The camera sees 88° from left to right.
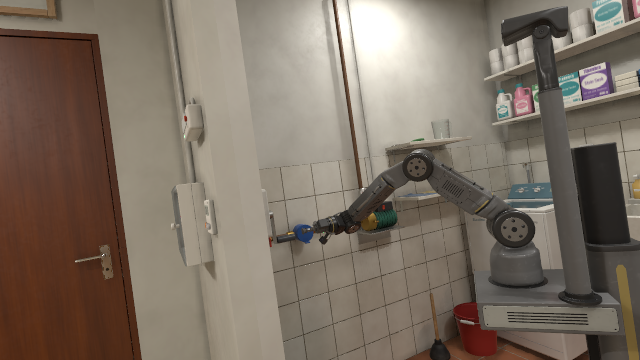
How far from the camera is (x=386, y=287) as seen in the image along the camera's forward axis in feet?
7.29

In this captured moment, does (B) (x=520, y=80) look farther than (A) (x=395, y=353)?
Yes

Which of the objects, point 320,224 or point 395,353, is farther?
point 395,353

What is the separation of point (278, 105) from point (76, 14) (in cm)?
105.5

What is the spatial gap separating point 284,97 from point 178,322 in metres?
1.36

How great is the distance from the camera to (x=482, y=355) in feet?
7.08

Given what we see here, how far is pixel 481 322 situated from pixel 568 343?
5.059 ft

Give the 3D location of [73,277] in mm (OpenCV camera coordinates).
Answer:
(-1120, 443, 1500)

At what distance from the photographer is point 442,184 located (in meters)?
1.06

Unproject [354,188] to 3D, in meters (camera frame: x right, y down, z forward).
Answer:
(0.226, 0.056, 2.166)

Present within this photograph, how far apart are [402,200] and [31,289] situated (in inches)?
78.23

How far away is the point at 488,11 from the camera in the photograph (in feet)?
9.30

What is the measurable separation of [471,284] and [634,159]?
133.0 centimetres

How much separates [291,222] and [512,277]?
1.23 m

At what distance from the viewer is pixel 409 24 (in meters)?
2.48

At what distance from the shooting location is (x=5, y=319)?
1.39 m

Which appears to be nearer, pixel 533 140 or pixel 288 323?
pixel 288 323

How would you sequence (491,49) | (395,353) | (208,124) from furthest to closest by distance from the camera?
(491,49) → (395,353) → (208,124)

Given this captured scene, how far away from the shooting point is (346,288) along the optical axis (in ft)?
6.86

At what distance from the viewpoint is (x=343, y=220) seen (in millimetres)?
1260

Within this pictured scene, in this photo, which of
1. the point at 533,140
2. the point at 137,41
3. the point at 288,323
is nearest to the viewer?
the point at 137,41

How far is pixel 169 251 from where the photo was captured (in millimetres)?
1675

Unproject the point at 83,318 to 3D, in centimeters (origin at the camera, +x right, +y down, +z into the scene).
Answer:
(-107.8, 63.2, 150.5)
